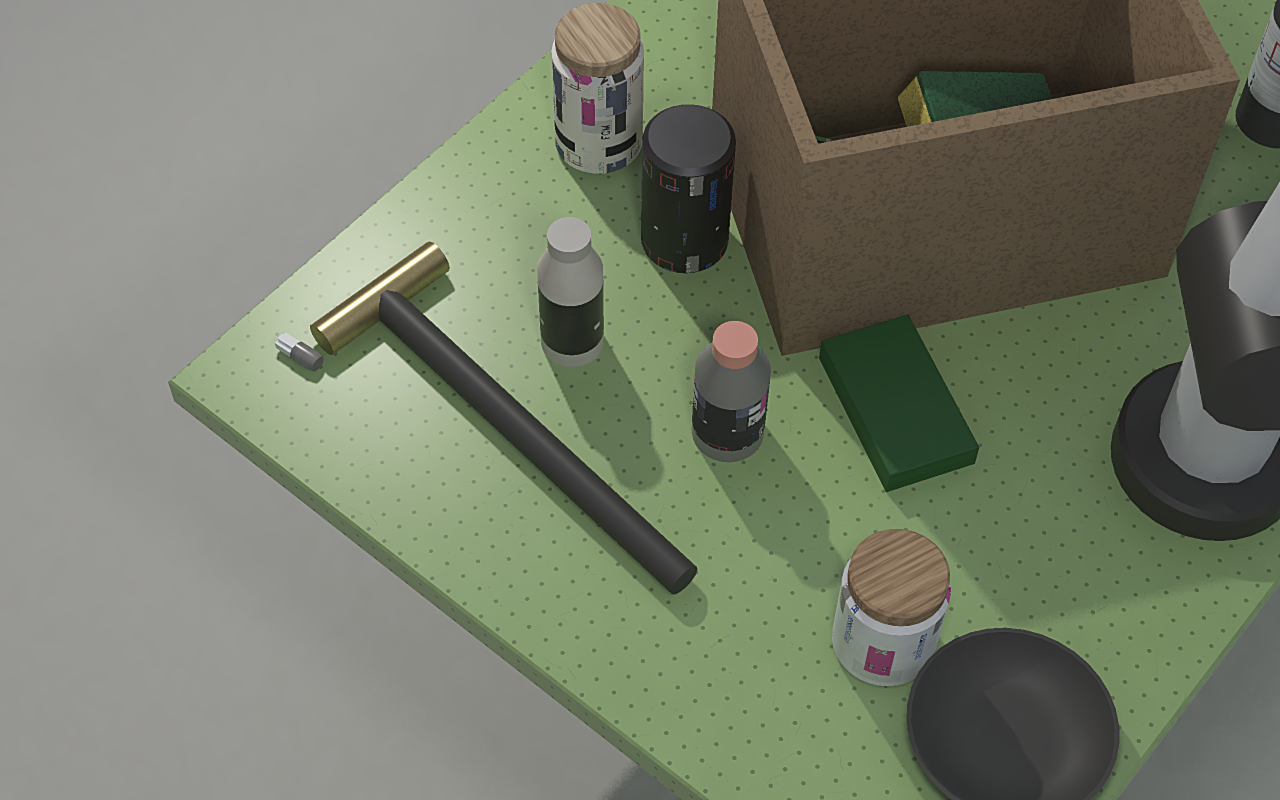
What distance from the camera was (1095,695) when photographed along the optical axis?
4.496ft

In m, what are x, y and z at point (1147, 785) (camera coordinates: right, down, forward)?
(0.484, 0.368, 2.019)

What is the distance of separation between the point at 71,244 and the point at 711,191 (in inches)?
43.22

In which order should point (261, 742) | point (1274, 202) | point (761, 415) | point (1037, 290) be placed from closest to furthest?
point (1274, 202) < point (761, 415) < point (1037, 290) < point (261, 742)

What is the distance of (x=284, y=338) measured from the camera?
152.8cm

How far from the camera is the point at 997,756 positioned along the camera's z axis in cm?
136.6

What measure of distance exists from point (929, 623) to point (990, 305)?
314 mm

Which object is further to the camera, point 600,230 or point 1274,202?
point 600,230

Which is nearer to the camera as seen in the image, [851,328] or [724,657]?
[724,657]

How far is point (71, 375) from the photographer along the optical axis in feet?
7.420

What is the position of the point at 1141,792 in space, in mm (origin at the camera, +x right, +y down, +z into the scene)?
(477, 374, 2015)

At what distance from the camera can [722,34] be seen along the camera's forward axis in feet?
4.969

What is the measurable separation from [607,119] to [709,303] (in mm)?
156

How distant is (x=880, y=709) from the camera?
1387 millimetres

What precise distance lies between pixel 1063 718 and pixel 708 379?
32.2 centimetres

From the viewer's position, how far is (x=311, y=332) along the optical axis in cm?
153.4

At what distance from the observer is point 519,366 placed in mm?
1531
